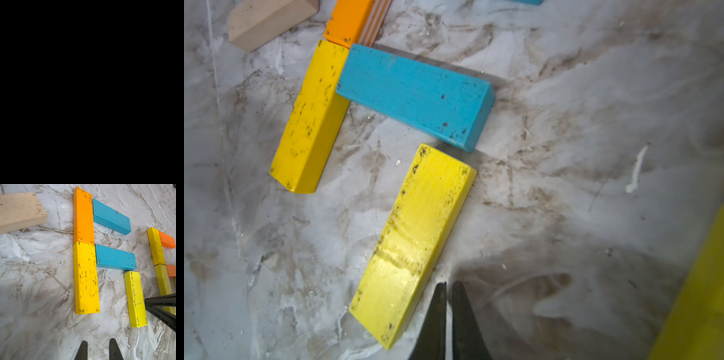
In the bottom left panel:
Input: Before the grasp: does the orange plank seen at <83, 215> fit within a 0.06 m grip aperture? (Y/N)
Output: Y
Input: How far would I have to move to get from the tall yellow plank seen at <85, 278> to the orange plank seen at <83, 215> in a straight line, in m?
Output: about 0.090 m
